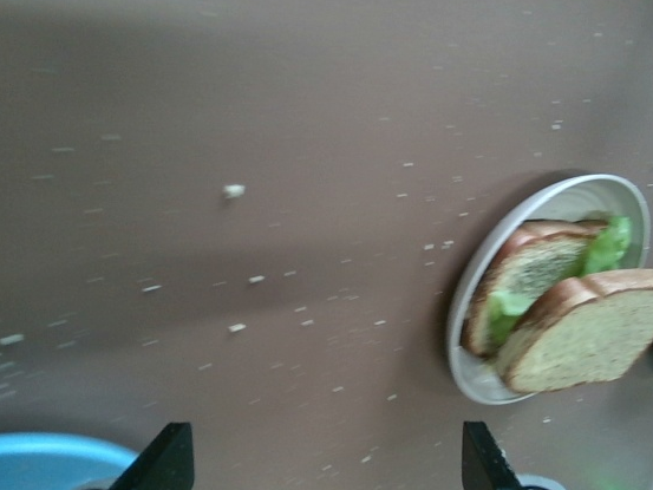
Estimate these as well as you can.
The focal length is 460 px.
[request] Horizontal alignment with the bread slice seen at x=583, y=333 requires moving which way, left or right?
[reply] Right.
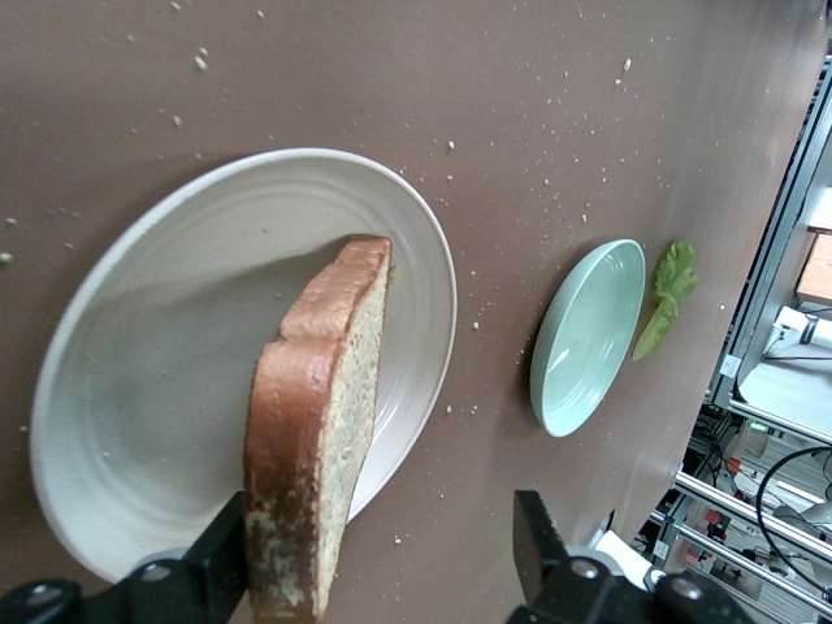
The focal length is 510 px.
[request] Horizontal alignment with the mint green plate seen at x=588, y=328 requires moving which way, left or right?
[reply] Right.
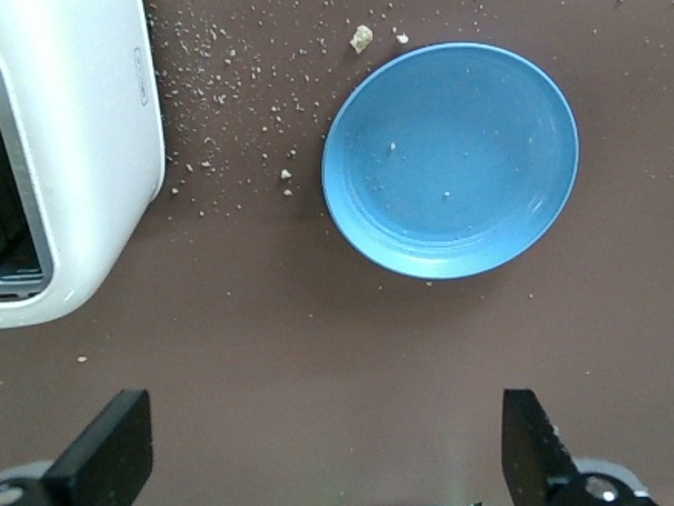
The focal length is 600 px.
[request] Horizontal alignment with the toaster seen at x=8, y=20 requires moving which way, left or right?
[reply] Left.
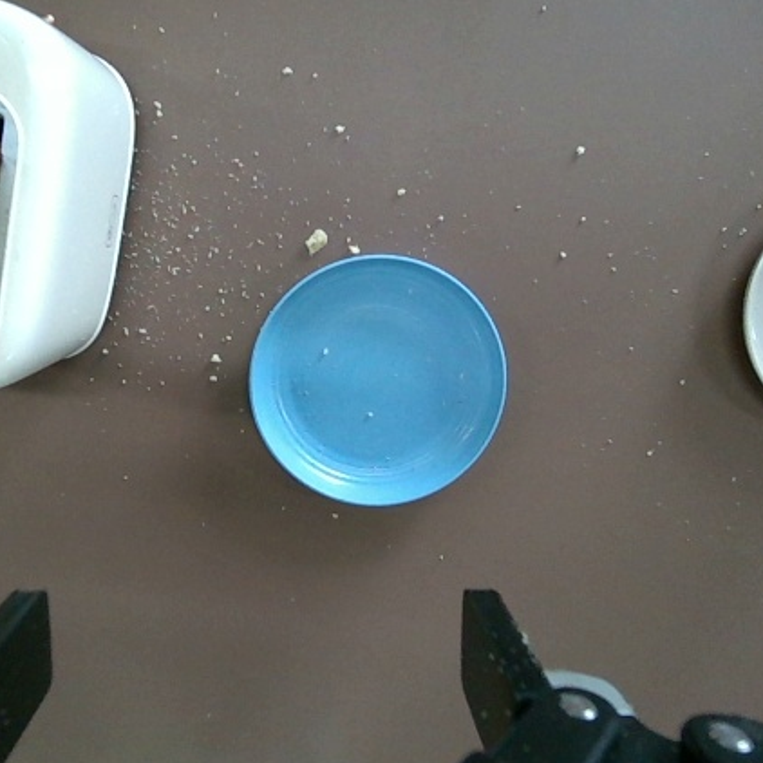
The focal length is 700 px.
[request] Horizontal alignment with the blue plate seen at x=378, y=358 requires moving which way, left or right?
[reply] Right.
